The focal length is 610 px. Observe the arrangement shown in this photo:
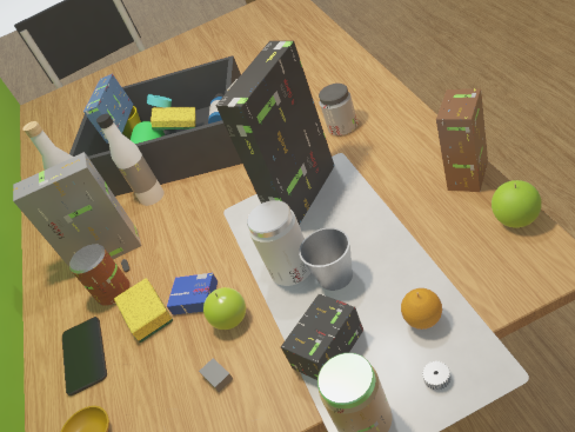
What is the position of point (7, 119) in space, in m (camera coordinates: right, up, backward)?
(-0.822, 0.283, -1.857)

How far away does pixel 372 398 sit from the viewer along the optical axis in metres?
0.802

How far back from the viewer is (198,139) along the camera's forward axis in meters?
1.404

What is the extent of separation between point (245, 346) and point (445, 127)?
52.2 centimetres

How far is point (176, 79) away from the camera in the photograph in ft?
5.333

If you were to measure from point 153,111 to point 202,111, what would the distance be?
165mm

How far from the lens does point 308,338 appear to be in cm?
95.2

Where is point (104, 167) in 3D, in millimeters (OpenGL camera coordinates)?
(-426, 112, -1455)

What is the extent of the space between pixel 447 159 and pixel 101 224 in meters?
0.708

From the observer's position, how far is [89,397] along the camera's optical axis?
1.093 metres

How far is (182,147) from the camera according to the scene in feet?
4.657

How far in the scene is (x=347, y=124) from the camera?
4.555 feet

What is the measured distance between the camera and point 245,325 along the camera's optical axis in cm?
110.0

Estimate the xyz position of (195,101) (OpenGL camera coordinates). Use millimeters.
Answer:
(-246, 307, -1672)

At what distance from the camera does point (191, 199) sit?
1415 mm
